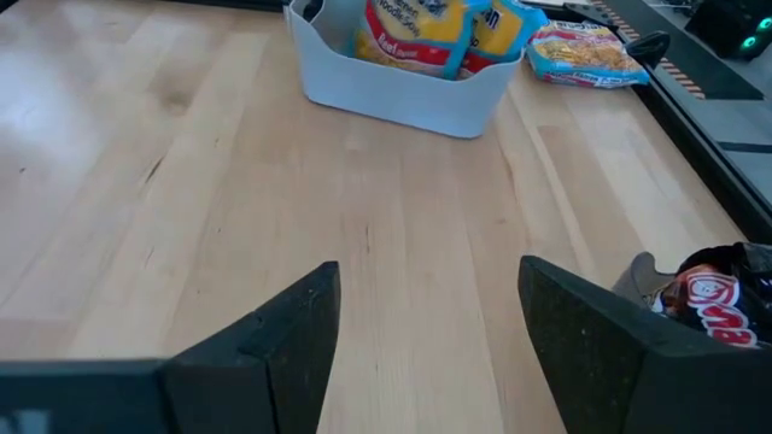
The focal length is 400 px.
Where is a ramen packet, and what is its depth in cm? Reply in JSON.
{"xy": [414, 31], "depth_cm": 33.2}
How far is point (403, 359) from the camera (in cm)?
22.5
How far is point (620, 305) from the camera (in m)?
0.076
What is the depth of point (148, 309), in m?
0.226
